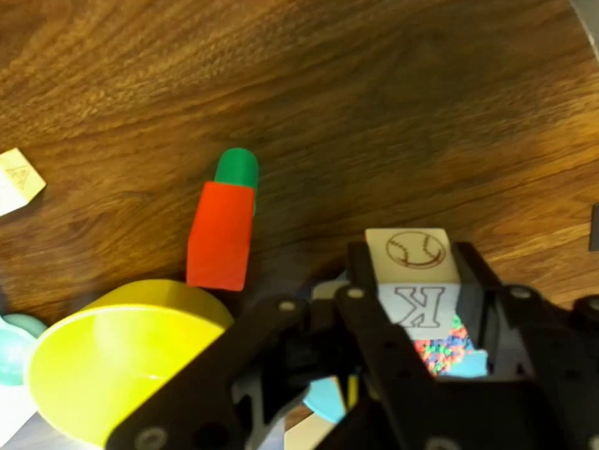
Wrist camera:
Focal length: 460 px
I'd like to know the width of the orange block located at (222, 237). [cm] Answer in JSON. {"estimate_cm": 3.0}
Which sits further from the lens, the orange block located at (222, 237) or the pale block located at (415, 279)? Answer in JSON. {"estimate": "orange block"}
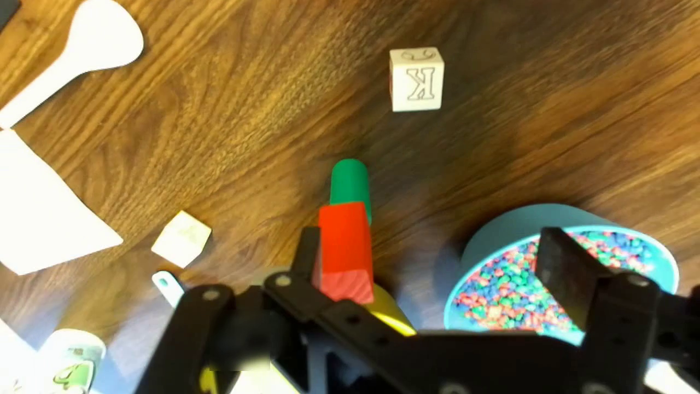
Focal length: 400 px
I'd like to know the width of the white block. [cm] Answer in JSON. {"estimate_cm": 3.2}
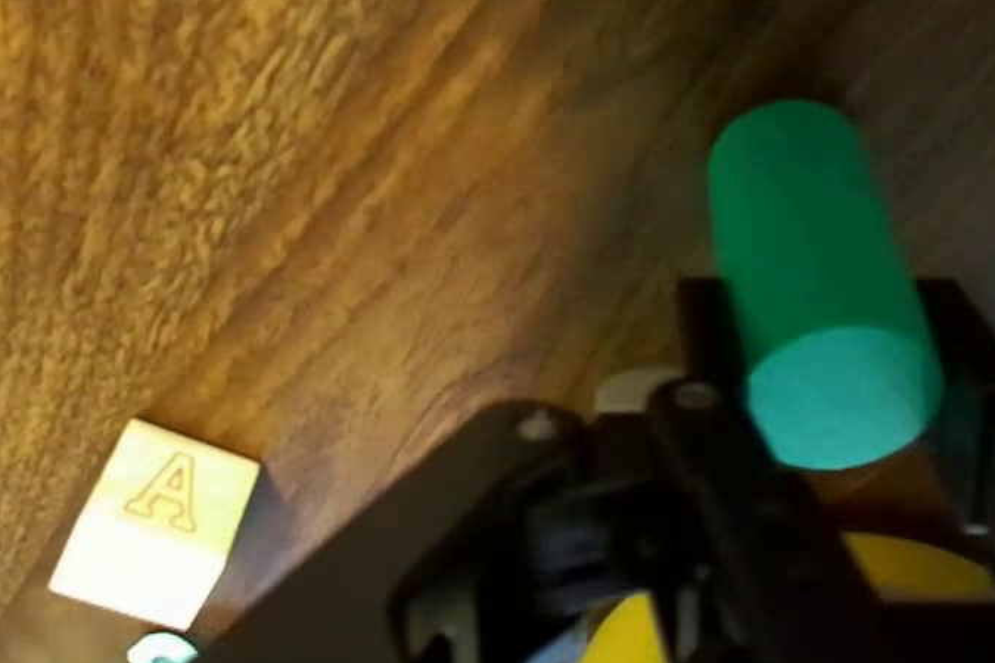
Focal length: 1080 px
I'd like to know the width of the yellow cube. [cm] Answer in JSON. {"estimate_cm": 3.2}
